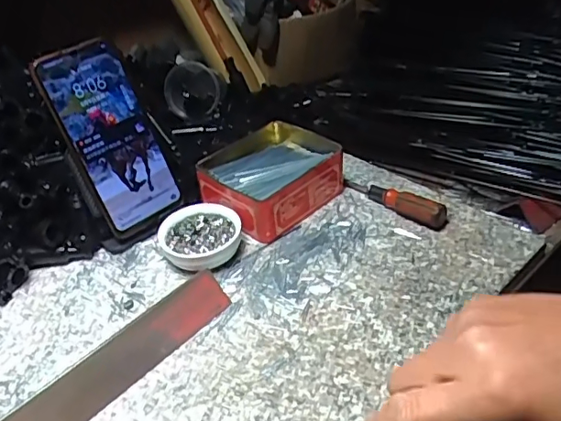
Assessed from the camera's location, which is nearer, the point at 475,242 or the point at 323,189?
the point at 475,242

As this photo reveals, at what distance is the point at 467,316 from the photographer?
0.24m

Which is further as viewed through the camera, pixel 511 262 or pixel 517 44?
pixel 517 44

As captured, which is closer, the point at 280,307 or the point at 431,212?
the point at 280,307

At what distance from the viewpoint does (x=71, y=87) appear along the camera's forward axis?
1.505 ft

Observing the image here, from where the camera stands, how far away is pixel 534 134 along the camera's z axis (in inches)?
21.67

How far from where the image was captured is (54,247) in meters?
0.49

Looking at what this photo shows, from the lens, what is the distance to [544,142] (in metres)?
0.54

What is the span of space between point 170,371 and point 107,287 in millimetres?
115

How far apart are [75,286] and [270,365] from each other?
0.20 meters

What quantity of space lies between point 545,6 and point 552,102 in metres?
0.10

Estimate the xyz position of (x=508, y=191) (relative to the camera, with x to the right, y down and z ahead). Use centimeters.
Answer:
(22.8, -1.9, 54.4)

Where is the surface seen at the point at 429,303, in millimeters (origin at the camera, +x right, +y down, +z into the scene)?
(117, 73, 428)

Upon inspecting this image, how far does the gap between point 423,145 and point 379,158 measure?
55 mm

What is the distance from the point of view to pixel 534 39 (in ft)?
1.91

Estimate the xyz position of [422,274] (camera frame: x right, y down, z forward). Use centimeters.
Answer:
(11.8, 5.3, 45.5)

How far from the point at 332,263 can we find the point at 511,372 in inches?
10.47

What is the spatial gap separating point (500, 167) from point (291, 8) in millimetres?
370

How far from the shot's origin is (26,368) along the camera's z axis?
0.41 meters

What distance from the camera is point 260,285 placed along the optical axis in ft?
1.50

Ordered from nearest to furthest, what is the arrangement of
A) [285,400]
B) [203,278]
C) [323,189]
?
[285,400] < [203,278] < [323,189]

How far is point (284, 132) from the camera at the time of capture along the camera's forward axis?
58.8 cm

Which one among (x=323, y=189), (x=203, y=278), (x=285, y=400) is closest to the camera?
(x=285, y=400)
